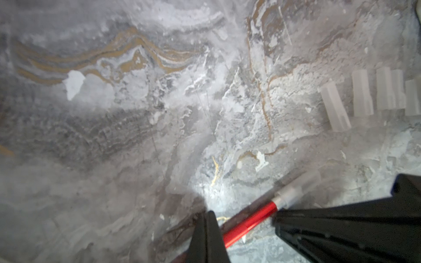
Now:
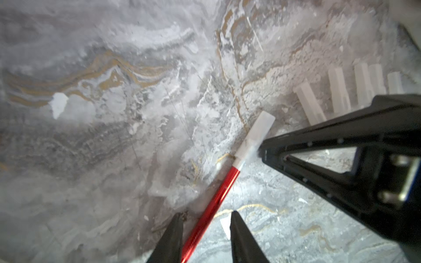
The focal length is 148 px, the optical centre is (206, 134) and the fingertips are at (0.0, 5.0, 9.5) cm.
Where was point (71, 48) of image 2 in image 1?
[92, 20]
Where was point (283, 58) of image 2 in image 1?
[311, 55]
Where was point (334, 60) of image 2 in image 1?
[358, 61]
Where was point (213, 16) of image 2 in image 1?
[245, 2]
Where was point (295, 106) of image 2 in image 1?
[318, 107]
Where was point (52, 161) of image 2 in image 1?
[63, 148]
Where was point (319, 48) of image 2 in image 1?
[345, 48]
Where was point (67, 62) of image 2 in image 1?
[86, 36]
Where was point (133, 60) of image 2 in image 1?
[158, 41]
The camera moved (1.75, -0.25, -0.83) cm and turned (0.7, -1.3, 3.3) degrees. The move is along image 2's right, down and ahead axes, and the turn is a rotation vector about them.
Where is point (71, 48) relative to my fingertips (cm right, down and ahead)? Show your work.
Same point in image 1: (92, 20)
Lens distortion: small
Without the rotation = (92, 20) rotated by (-0.7, 1.3, -3.3) degrees = (92, 31)
Shift in x = 92 - 71 = 21 px
Pixels from centre = 92 - 206 = -114 px
Depth = (focal length * move right - pixels from centre * move ahead) / shift = (148 * 1.75 - (-114) * (-0.83)) / 21 = (259 - 94.62) / 21 = 164.38 / 21 = 7.8 cm
Right of the camera ~ -7.2 cm
Down from the camera ~ -4.3 cm
From the fingertips = (right, down, depth) - fingertips = (-7.2, -4.3, 7.8) - (0.0, 5.0, 9.5) = (-7.2, -9.3, -1.7) cm
Would the fingertips close on that exact spot? no
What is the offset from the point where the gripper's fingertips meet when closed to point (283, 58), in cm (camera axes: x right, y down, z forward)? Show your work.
Same point in image 1: (311, 55)
Lens distortion: small
Without the rotation = (311, 55) rotated by (-0.7, 1.3, -3.3) degrees = (311, 50)
Shift in x = 311 - 283 = 28 px
Pixels from centre = 311 - 206 = 105 px
Depth = (focal length * move right - pixels from centre * move ahead) / shift = (148 * 1.75 - 105 * (-0.83)) / 28 = (259 - (-87.15)) / 28 = 346.15 / 28 = 12.4 cm
Right of the camera ~ 6.5 cm
Down from the camera ~ -6.0 cm
From the fingertips = (right, down, depth) - fingertips = (6.5, -6.0, 12.4) - (0.0, 5.0, 9.5) = (6.5, -11.0, 2.9) cm
Would the fingertips close on that exact spot? no
